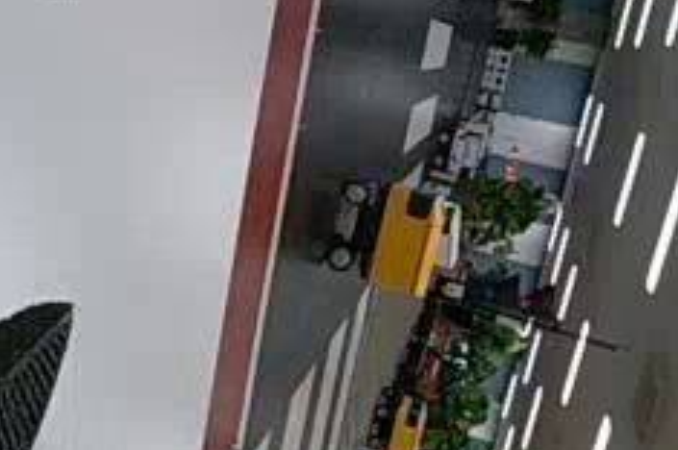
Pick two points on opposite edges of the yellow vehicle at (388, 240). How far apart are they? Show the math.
Actual size ≈ 71.6 cm
Endpoints: (378, 284), (402, 186)
Apparent size = √((402 - 378)² + (284 - 186)²) = 101 px
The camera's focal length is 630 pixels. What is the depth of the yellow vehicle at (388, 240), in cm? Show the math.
Distance = focal length × actual size / apparent size = 630 × 71.6 / 101 = 446.6 cm
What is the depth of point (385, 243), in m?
4.402
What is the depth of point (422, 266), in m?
4.325
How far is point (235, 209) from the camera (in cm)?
58.5
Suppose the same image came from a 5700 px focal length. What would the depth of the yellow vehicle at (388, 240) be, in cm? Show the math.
Distance = focal length × actual size / apparent size = 5700 × 71.6 / 101 = 4040.8 cm
